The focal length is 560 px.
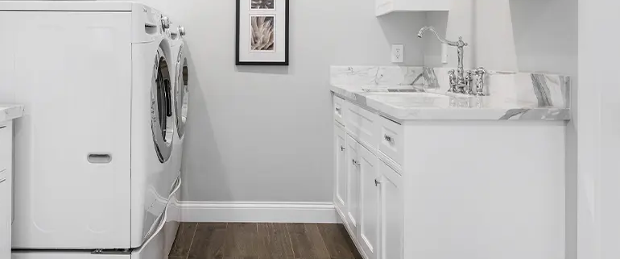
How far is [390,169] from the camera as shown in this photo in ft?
6.94

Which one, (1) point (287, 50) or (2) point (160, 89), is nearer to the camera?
(2) point (160, 89)

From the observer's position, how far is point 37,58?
186 centimetres

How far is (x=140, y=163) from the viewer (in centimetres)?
197

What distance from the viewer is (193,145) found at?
3500mm

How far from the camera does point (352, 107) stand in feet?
9.52

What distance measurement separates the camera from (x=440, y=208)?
195 cm

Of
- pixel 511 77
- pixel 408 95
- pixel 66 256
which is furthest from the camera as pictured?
pixel 408 95

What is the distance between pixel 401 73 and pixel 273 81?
810 millimetres

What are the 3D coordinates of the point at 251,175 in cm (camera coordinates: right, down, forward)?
(-38, 30, 357)

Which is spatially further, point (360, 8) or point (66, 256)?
point (360, 8)

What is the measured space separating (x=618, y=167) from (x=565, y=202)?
9.7 inches

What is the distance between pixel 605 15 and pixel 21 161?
77.2 inches

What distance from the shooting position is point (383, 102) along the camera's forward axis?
221 centimetres

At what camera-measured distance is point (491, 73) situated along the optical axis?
8.36ft

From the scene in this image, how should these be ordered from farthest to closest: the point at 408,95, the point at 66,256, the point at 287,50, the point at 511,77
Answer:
the point at 287,50 > the point at 408,95 > the point at 511,77 > the point at 66,256

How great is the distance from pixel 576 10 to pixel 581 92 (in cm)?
27

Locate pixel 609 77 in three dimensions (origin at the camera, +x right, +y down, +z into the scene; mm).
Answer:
(892, -159, 1774)

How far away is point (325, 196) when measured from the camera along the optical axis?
363cm

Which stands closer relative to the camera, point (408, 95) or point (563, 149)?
point (563, 149)

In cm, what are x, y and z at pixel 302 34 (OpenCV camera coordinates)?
(-5, -60, 353)

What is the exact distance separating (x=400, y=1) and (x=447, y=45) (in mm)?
352

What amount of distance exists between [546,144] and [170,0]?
7.79ft
